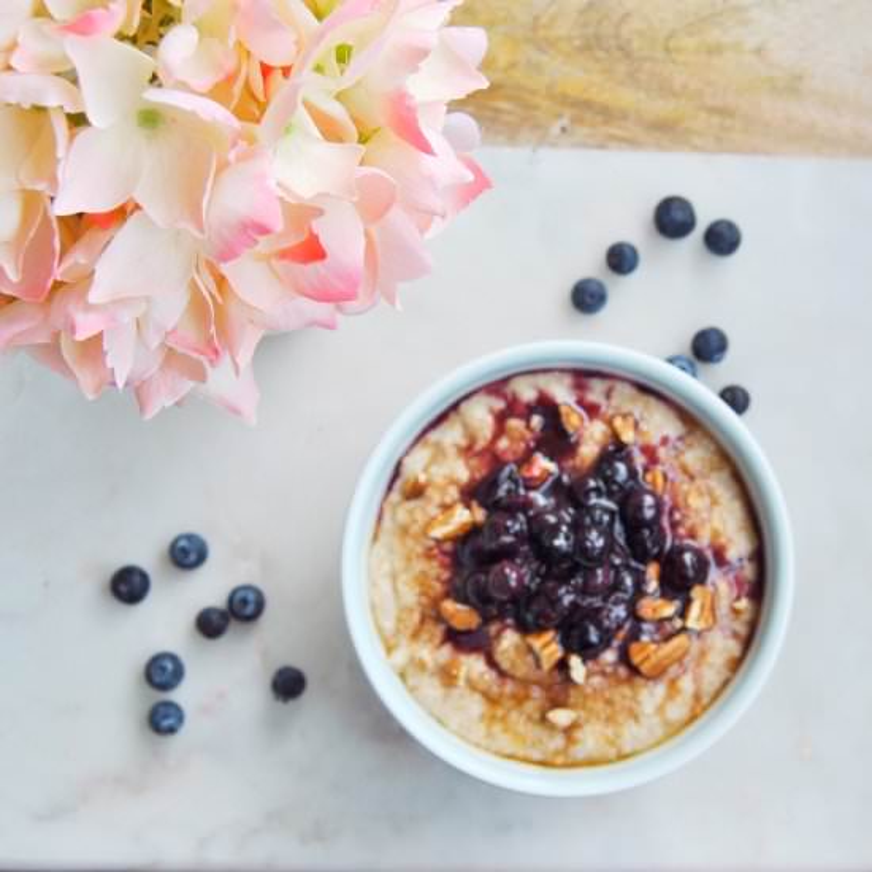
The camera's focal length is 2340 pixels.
[request] Distance, the white ceramic bowl at (758, 495) to the pale pink petal at (176, 176)? Report lengths in cm. Answer in JSON.
[reply] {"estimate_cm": 22.3}
[request] Based on this photo, what's the distance between the caramelized blueberry at (554, 535) and the chopped pecan at (658, 655)? Report lengths in cm. Answer in JSON.
[reply] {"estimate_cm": 4.9}
[request] The pale pink petal at (176, 176) vs the bowl of oatmeal at (568, 568), which is nearer the lens? Answer in JSON.
[reply] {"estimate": "pale pink petal"}
[request] what's the real distance the flower petal at (243, 206) to the bowl of oatmeal at (568, 568)
Report lengths in cm. Answer in JSON.
[reply] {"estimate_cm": 17.9}
[request] Which has the lower depth value, the flower petal at (243, 206) or the caramelized blueberry at (554, 535)? Answer in JSON.
[reply] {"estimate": "flower petal"}
